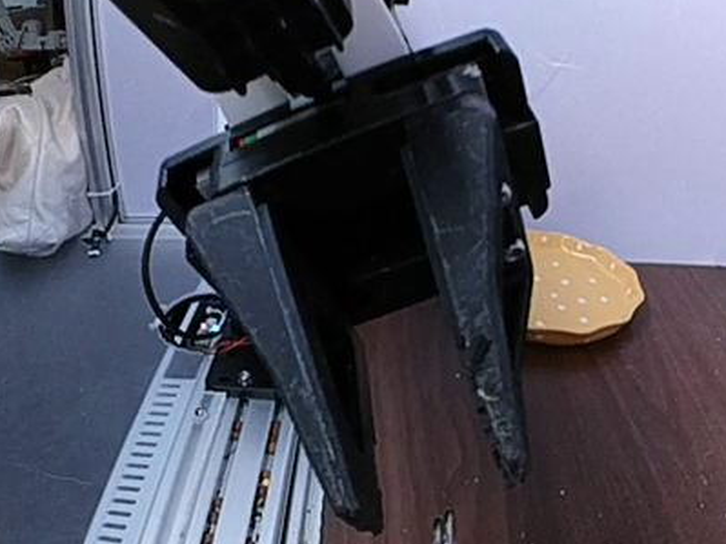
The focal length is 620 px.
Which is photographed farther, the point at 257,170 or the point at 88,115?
the point at 88,115

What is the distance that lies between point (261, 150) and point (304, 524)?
0.983 ft

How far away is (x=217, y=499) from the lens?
39.8cm

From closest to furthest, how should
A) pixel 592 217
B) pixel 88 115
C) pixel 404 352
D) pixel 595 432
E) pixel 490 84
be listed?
pixel 490 84
pixel 595 432
pixel 404 352
pixel 88 115
pixel 592 217

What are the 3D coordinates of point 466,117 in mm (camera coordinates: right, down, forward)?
(23, -35, 134)

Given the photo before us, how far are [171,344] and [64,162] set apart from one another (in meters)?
0.287

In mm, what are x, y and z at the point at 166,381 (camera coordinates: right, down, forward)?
(-166, 90, 498)

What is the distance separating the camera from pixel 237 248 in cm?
13.9

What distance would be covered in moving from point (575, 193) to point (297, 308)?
0.651 metres

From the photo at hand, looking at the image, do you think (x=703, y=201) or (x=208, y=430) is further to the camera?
(x=703, y=201)

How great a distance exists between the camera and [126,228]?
727mm

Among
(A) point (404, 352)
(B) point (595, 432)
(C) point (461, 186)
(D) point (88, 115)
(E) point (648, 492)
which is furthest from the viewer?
(D) point (88, 115)

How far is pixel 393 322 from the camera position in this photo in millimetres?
575

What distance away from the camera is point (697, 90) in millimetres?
636

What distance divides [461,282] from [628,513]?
34.0 cm

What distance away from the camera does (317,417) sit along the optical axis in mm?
119

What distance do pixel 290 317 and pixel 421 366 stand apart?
401 millimetres

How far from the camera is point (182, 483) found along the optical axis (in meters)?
0.405

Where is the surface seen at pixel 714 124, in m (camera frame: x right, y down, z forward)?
(0.423, -0.185, 0.654)

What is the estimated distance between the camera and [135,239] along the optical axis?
71.2 centimetres

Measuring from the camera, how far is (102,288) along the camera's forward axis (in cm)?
62.1

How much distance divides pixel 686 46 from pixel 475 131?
63.3cm

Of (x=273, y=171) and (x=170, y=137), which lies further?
(x=170, y=137)
